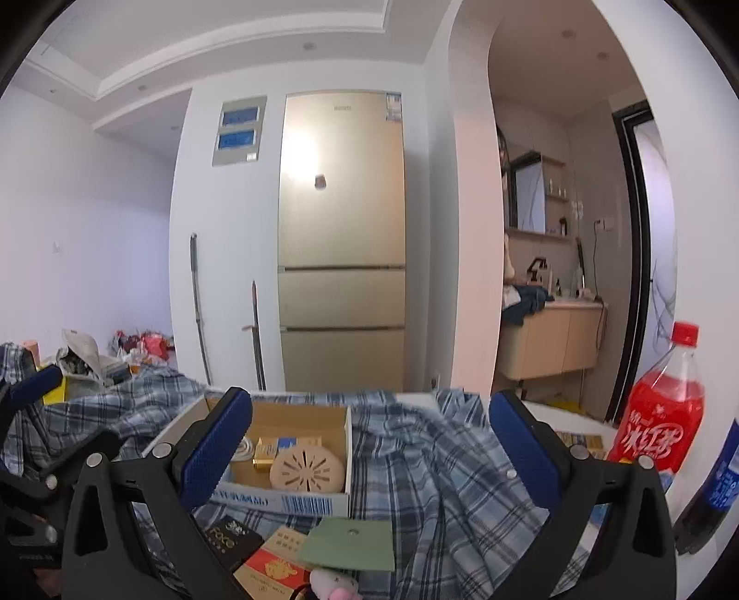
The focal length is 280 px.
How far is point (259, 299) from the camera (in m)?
1.62
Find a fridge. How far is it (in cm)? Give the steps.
Pixel: (341, 245)
Edges: (277, 241), (405, 241)
Span in the image = 405 − 277 = 128 px
Actual span ≈ 51.8 cm
Distance from the camera = focal length × actual span / span in the image = 280 × 51.8 / 128 = 113.3 cm
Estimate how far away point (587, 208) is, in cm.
153.2
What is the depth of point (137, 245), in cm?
237.0
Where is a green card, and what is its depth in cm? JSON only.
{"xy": [350, 544], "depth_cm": 16.7}
